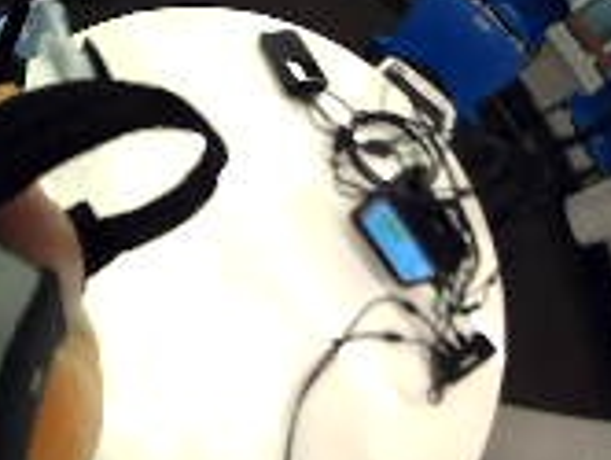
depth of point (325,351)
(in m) 0.341
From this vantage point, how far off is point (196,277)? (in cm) 32.1
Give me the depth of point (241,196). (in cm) 36.9
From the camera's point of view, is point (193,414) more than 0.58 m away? nope
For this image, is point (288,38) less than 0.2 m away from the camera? nope
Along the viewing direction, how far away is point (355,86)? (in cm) 49.5
